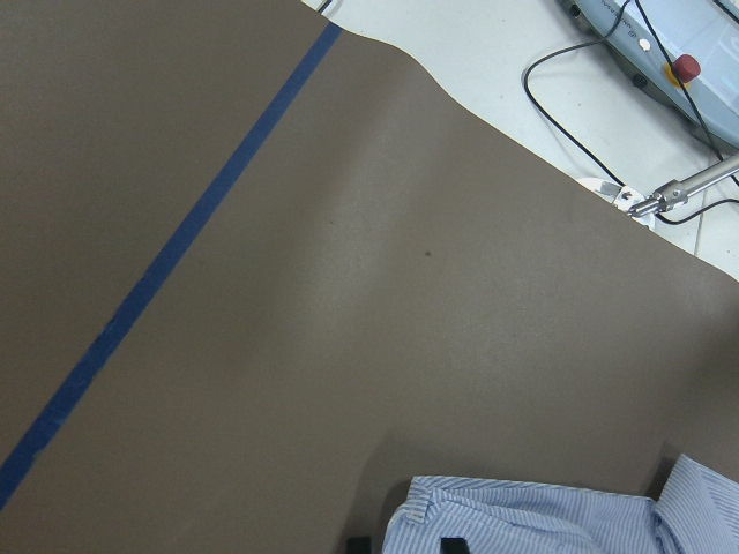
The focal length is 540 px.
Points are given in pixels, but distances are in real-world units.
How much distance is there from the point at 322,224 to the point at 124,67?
13.8 cm

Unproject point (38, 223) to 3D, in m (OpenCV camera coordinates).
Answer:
(-0.156, -0.027, 0.252)

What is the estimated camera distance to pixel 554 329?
13.09 inches

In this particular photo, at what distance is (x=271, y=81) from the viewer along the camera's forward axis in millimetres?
322

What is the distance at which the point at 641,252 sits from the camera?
38.0 cm

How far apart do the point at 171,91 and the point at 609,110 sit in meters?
0.48

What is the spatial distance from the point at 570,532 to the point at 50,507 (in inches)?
9.49

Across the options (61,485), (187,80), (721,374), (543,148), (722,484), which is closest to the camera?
(61,485)

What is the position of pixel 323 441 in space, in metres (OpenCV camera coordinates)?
(-0.023, 0.079, 0.263)

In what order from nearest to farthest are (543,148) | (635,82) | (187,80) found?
(187,80)
(543,148)
(635,82)

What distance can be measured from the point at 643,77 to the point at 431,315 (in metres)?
0.47

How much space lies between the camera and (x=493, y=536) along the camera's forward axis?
26.0cm

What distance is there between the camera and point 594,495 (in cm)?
30.1

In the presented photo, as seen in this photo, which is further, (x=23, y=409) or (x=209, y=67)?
(x=209, y=67)

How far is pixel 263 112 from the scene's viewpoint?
313 millimetres

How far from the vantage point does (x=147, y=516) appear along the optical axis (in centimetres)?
22.8

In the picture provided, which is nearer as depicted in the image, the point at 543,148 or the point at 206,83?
the point at 206,83

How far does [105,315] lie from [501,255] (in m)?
0.23

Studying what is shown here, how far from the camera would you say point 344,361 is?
28.0 centimetres

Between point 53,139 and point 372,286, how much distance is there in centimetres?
17.8

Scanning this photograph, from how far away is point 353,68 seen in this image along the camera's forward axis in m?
0.35

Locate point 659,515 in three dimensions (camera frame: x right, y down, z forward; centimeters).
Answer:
(16.6, 13.5, 30.6)

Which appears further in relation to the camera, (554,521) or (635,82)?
(635,82)
